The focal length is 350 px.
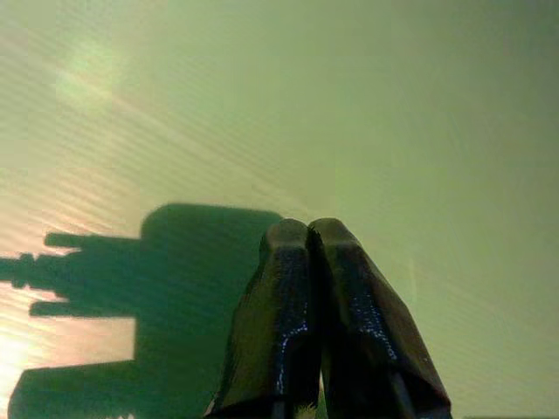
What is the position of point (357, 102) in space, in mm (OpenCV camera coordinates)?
(31, -42, 140)

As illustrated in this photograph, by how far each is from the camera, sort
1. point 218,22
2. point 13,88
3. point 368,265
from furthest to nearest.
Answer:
point 218,22, point 13,88, point 368,265

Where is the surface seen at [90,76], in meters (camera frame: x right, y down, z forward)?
(-0.057, -0.040, 0.105)

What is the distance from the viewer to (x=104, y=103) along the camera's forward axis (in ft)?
0.345

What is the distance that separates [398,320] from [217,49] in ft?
0.340

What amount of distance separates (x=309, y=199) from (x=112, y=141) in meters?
0.066

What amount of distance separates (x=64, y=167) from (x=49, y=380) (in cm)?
5.7

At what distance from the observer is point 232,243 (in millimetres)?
112

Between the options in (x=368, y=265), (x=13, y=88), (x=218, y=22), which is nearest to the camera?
(x=368, y=265)

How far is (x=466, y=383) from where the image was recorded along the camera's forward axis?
13.1cm

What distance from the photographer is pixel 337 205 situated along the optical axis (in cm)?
12.6

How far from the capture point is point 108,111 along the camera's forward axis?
10.5 cm

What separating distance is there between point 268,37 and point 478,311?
0.445 feet

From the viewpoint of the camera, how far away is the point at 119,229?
10.2 cm

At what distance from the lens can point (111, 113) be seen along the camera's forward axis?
105 mm

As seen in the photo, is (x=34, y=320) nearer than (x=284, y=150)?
Yes

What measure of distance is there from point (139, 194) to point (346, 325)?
7.4 cm

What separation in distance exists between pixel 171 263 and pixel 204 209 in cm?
1.9

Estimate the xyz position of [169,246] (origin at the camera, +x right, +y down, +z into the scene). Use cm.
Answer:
(-3.3, 1.2, 10.6)

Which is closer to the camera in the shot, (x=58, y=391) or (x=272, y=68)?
(x=58, y=391)

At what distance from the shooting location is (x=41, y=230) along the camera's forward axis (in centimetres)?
9.5

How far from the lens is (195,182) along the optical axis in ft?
0.365
